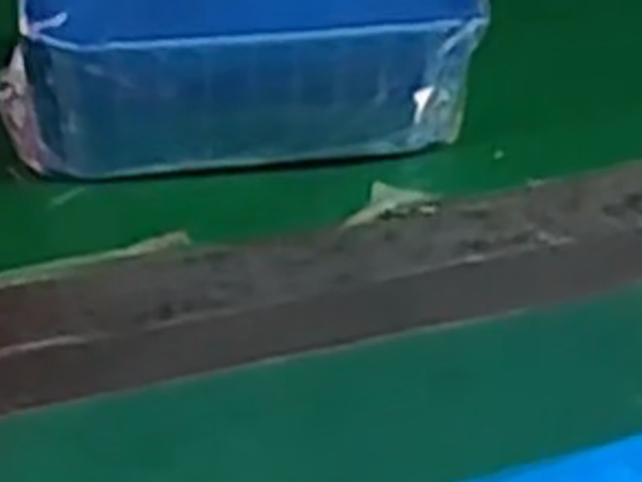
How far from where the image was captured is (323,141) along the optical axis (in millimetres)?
400

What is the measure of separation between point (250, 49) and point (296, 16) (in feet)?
0.052

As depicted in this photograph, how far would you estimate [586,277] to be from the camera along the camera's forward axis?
0.377 metres

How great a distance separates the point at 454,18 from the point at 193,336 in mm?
107

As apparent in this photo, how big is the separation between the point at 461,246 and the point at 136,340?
3.60 inches

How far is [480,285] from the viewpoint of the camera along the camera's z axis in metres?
0.376

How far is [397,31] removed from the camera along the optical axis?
37.1cm

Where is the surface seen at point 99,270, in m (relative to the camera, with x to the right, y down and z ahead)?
(-0.060, 0.008, 0.374)

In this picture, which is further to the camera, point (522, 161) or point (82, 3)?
point (522, 161)

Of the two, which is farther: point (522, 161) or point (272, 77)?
point (522, 161)

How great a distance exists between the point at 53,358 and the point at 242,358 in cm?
4.8

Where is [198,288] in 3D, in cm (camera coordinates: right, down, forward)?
(-3.2, 1.2, 36.8)

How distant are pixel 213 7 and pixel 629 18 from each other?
15.6cm

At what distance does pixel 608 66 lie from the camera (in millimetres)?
445

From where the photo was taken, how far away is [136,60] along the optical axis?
1.181ft

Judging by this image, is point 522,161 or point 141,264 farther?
point 522,161

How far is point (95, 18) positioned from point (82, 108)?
2.7 cm

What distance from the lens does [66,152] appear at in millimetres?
394

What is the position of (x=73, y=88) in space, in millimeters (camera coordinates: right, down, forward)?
(-66, -41, 373)

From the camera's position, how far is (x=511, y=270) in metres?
0.379

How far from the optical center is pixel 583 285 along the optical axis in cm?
37.6
